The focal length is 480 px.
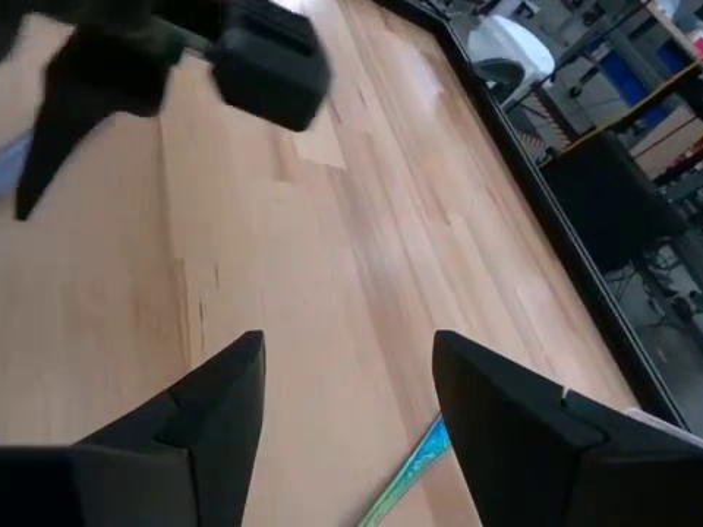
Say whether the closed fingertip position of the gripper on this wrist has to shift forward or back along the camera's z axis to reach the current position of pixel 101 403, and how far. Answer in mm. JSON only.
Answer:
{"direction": "forward", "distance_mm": 53}

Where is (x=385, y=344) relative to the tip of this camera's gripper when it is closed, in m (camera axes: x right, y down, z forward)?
(0.017, 0.026, 0.157)

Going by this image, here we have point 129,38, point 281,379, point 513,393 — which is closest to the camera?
point 513,393

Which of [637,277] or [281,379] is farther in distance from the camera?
[637,277]

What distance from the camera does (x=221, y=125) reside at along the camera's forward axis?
0.283 metres

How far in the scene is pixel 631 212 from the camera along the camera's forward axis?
217.4cm

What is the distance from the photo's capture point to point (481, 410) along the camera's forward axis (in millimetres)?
86

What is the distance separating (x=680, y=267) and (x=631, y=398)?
9.352ft

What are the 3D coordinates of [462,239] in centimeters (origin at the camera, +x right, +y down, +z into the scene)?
(8.6, -1.9, 38.4)

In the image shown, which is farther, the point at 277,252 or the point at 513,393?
the point at 277,252

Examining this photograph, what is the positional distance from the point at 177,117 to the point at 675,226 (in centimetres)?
235.1

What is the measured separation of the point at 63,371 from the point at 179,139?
0.143 m

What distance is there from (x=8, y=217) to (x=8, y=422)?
8.1cm

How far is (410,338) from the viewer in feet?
0.925

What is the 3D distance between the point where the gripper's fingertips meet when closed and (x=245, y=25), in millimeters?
82

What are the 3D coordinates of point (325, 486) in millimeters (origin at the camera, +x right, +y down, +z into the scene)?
(-11, 95, 199)

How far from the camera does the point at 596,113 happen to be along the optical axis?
13.906ft

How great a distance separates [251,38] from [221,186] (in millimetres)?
150

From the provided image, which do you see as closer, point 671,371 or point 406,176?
point 406,176

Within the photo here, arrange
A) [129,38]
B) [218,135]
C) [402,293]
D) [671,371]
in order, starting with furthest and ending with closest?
[671,371] > [402,293] > [218,135] > [129,38]

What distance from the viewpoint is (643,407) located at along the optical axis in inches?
16.20

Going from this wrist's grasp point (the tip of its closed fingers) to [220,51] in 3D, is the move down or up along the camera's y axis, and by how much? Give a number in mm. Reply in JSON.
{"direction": "up", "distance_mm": 71}

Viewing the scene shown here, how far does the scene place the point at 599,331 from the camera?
44.3 centimetres

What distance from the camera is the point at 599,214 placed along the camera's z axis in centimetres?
224.7

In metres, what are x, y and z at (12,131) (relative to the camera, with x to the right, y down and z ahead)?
(-0.151, -0.059, 0.196)

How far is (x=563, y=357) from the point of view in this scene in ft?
1.246

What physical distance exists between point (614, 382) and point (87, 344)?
0.403 metres
